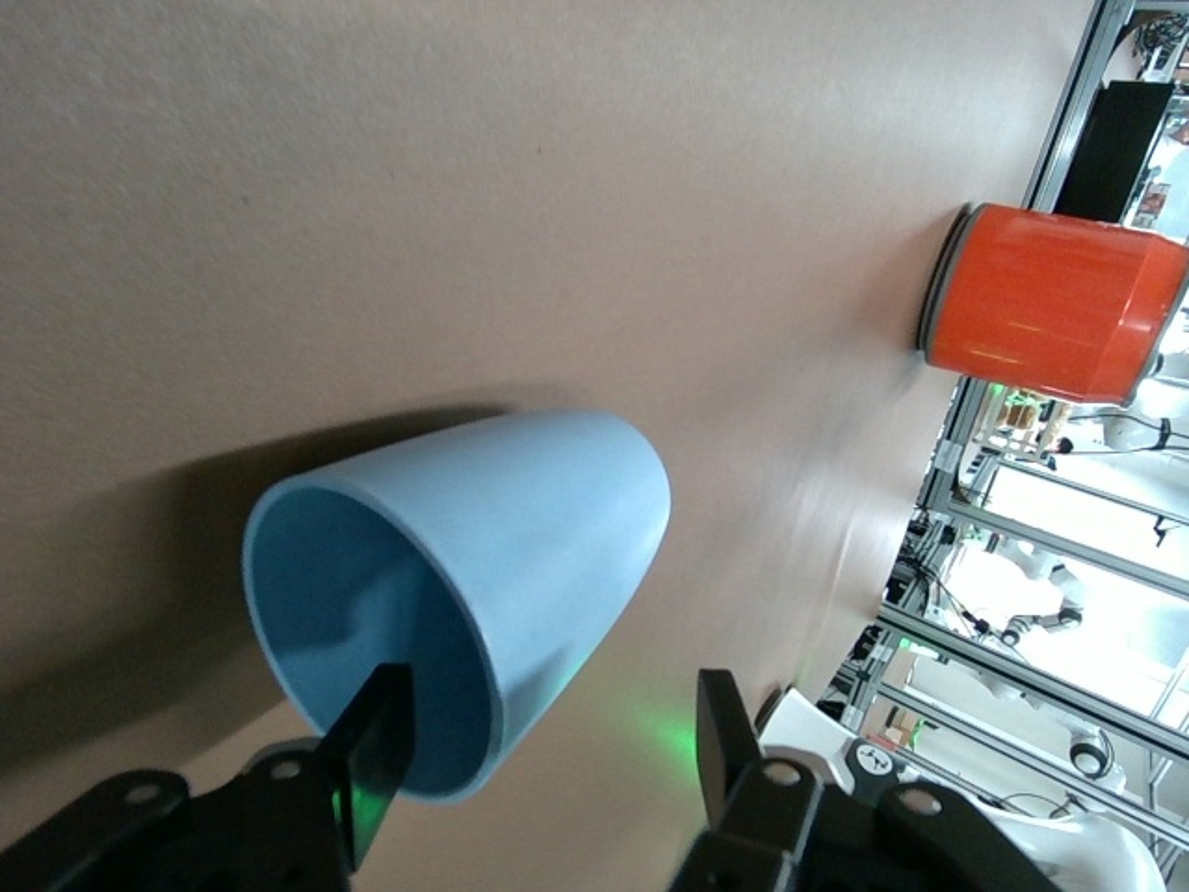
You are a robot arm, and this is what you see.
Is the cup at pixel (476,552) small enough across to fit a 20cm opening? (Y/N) Y
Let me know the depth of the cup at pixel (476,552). Around 14.2cm
